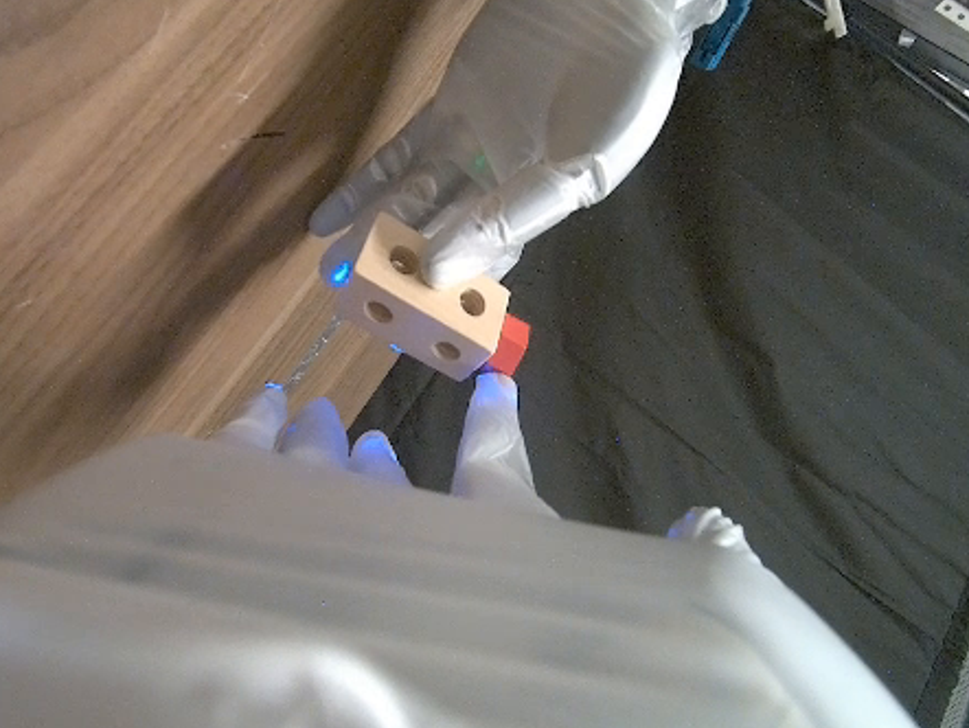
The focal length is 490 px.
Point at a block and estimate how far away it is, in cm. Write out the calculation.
Pixel: (439, 323)
Endpoints: (356, 261), (498, 341)
Size in the image = sqrt((498 - 356)^2 + (341 - 261)^2) = 163 px
Actual size ≈ 6.4 cm
Distance = focal length * actual size / size in the image = 490 * 6.4 / 163 = 19.2 cm
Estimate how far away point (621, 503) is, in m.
0.667
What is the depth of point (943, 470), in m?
0.712
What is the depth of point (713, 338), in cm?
73.3
